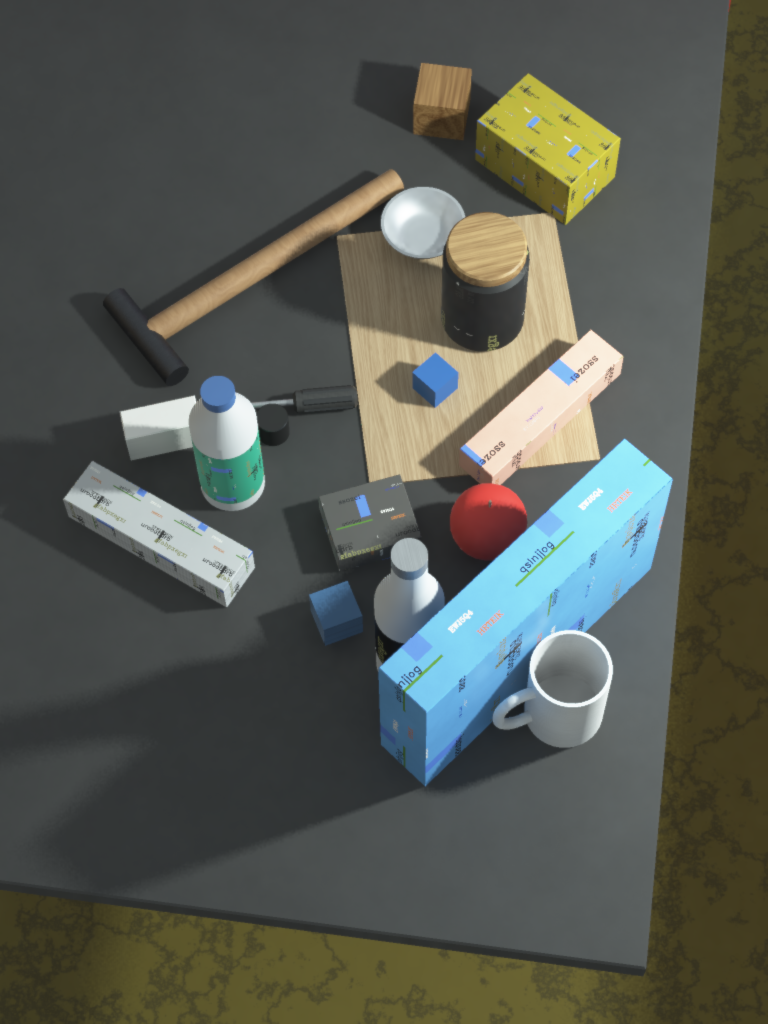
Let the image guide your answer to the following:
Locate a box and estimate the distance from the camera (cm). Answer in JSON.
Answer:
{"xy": [546, 148], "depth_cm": 209.4}

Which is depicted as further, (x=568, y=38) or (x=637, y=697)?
(x=568, y=38)

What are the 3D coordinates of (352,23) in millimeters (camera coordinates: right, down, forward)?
(-33, -516, 2248)

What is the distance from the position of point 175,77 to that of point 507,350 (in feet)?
1.553

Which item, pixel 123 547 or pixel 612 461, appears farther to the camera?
pixel 123 547

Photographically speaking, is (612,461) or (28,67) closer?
(612,461)

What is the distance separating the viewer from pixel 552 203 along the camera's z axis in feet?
6.960

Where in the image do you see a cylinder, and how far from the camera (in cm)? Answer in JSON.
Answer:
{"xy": [273, 424], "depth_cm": 200.6}

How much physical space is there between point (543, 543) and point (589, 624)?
182mm

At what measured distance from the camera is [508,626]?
5.724 feet

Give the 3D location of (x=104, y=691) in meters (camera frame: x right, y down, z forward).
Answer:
(-0.252, 0.162, 1.922)

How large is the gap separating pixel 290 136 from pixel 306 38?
0.126m

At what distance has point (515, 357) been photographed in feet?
6.779

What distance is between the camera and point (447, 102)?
2.139 meters

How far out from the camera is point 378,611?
5.902ft

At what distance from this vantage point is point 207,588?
76.45 inches

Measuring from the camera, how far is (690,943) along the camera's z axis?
2724mm

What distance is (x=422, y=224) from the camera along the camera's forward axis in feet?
6.987

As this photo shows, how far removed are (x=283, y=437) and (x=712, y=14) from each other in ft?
2.210
